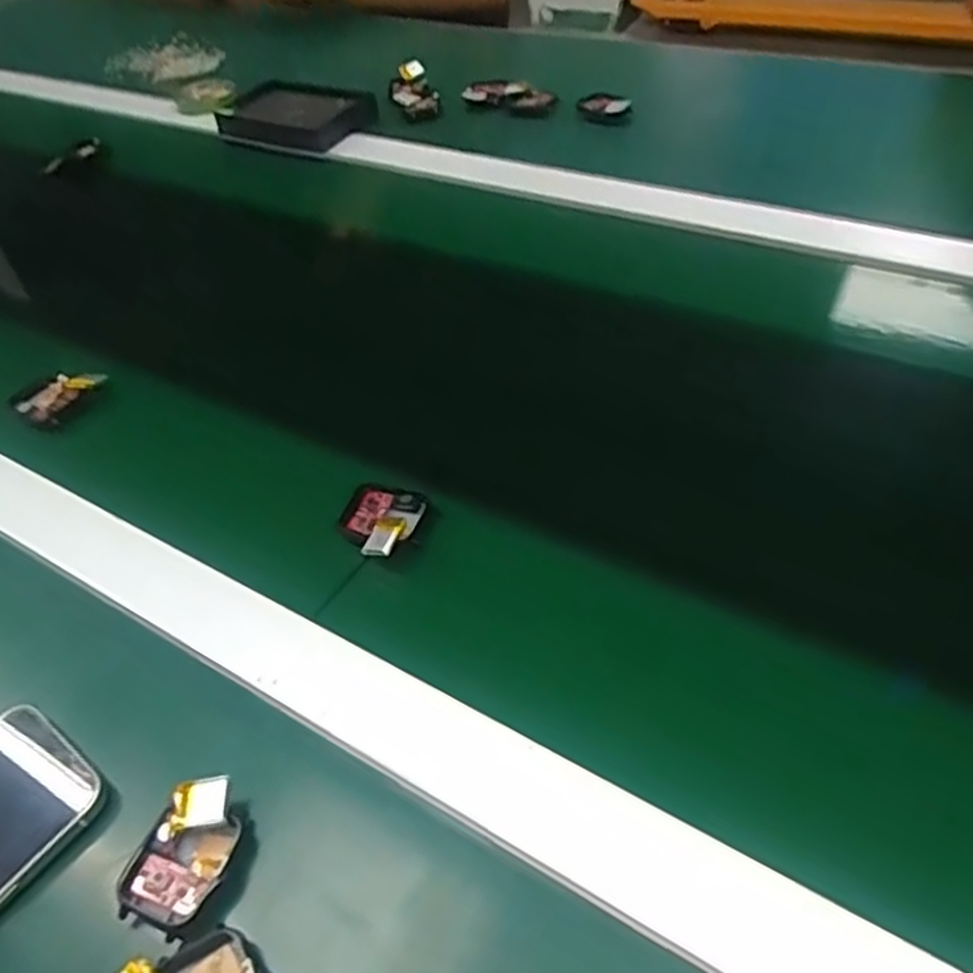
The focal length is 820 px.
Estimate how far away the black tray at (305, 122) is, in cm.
78.7
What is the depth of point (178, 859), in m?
0.305
